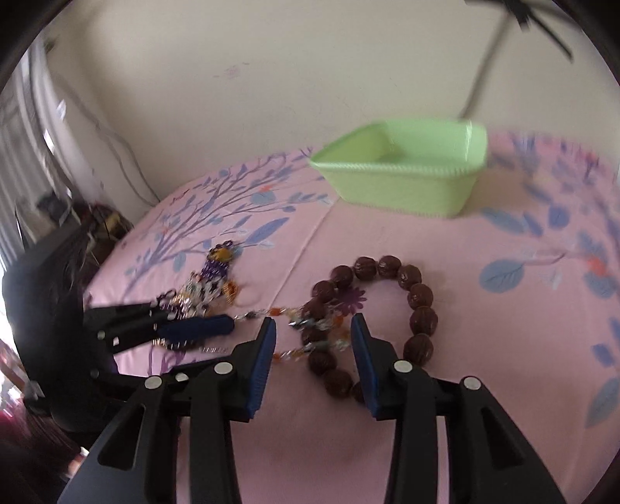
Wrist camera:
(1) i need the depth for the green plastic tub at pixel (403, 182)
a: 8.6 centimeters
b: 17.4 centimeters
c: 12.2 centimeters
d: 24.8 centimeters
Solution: b
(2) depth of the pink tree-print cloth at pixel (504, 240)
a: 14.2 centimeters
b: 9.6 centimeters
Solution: a
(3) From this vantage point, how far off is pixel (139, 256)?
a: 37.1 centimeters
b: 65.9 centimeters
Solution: a
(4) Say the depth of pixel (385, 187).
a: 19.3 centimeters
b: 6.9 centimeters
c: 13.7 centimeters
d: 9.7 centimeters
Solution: a
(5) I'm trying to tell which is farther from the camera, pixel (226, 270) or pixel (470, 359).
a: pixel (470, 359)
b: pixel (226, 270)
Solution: b
